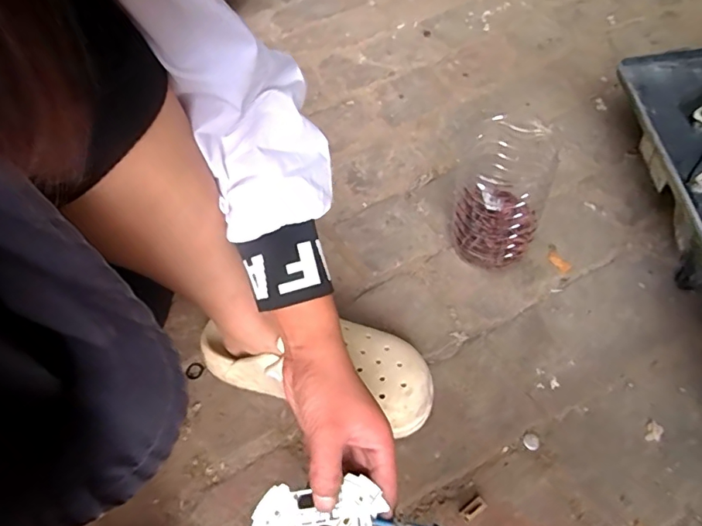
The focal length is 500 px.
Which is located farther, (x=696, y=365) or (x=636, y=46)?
(x=636, y=46)

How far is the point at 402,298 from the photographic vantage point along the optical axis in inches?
23.36

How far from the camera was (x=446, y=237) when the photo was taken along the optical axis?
2.120ft

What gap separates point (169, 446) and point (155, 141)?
0.661ft

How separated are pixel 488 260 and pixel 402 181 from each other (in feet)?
0.647

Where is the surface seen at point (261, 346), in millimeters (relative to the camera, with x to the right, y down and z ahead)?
(-85, 79, 471)

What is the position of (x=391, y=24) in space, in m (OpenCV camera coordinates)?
(0.080, -0.473, 0.983)

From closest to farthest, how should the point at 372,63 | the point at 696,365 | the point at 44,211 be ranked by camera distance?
the point at 44,211
the point at 696,365
the point at 372,63

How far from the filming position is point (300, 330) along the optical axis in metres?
0.363

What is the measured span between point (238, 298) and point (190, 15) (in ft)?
0.749

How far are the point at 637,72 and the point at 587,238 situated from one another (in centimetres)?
25.7

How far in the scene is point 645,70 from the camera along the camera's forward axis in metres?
0.677

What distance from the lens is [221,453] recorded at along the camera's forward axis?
50.5cm

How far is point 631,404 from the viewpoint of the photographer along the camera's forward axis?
49.8 cm

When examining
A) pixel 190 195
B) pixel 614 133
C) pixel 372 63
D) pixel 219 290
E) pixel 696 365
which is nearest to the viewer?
pixel 190 195

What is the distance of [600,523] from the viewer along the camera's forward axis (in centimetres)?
44.1

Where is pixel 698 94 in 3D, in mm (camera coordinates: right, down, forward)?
(448, -217, 643)

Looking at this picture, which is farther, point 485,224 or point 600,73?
point 600,73

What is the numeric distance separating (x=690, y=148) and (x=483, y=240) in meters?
0.328

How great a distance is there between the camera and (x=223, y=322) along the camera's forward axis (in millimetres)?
452

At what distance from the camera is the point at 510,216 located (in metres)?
0.536

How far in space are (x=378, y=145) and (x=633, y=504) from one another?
55.3 cm

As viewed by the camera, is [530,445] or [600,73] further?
[600,73]
